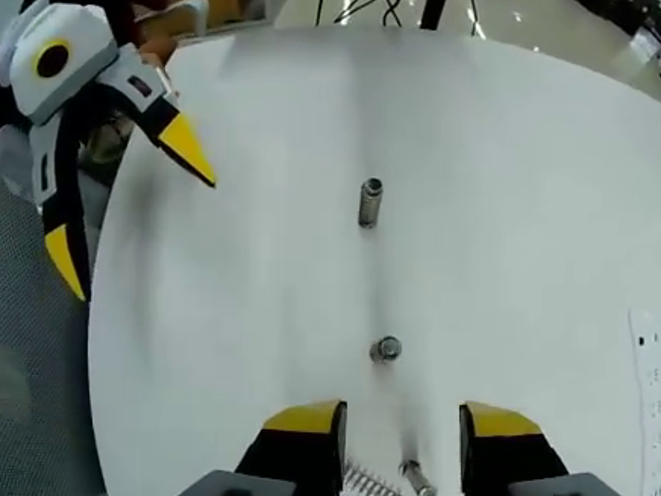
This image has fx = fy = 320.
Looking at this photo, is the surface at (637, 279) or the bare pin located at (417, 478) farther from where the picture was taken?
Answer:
Between the surface at (637, 279) and the bare pin located at (417, 478), the one lying at greater depth is the surface at (637, 279).
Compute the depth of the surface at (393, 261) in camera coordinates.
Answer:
The surface at (393, 261) appears at a camera distance of 26.3 centimetres.
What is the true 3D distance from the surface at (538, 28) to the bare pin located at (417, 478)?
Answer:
Measured in 3D, the distance from the surface at (538, 28) to the bare pin located at (417, 478) is 316.7 centimetres.
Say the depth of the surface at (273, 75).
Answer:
The surface at (273, 75) lies at roughly 35.8 centimetres from the camera.
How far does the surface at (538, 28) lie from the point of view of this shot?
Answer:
Seen from the camera, the surface at (538, 28) lies at a depth of 186.1 centimetres.
